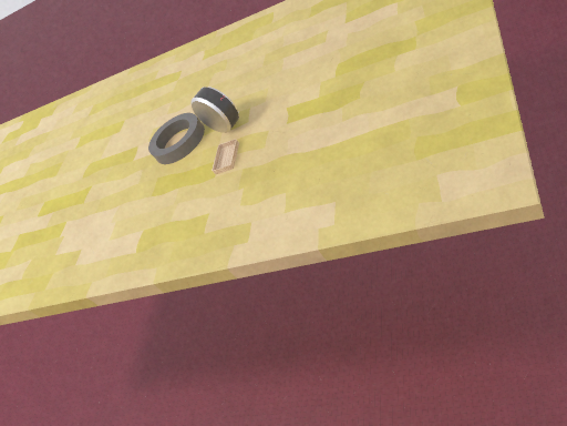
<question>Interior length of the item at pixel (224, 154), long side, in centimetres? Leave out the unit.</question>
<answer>6.2</answer>
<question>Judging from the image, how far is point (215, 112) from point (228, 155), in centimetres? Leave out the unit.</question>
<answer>7.8</answer>
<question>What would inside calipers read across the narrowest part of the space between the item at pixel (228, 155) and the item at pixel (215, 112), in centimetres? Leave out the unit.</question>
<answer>2.7</answer>
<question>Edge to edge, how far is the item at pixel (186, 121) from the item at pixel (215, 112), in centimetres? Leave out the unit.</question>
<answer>1.4</answer>
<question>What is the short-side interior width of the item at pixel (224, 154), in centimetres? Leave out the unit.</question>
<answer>3.5</answer>
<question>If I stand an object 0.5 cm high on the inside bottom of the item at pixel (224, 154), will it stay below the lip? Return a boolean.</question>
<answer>true</answer>
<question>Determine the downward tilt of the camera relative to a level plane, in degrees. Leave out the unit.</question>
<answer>40</answer>
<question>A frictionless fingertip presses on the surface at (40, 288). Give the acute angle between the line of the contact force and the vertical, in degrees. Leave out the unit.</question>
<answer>0</answer>
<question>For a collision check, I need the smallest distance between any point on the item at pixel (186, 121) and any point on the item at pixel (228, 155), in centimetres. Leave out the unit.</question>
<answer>6.9</answer>
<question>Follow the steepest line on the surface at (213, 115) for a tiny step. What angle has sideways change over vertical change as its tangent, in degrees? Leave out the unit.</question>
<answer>0</answer>
